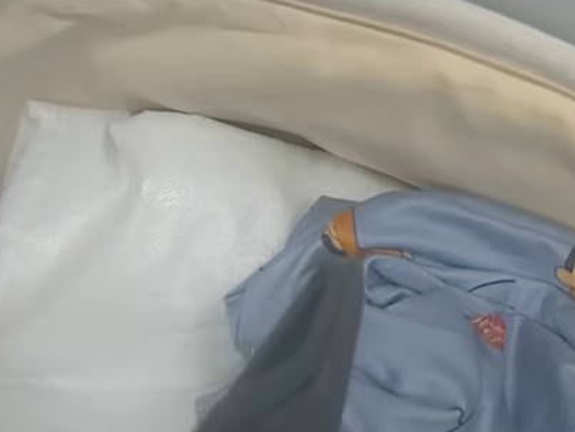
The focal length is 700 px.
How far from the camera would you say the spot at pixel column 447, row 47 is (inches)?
About 8.7 inches

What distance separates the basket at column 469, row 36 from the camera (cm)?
About 21.5 centimetres

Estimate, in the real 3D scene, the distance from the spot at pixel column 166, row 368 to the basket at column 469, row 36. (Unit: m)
About 0.182 metres

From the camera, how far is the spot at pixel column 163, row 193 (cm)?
About 30.0 centimetres

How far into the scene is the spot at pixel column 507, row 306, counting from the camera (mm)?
About 253 millimetres

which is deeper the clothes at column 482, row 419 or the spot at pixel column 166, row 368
The spot at pixel column 166, row 368

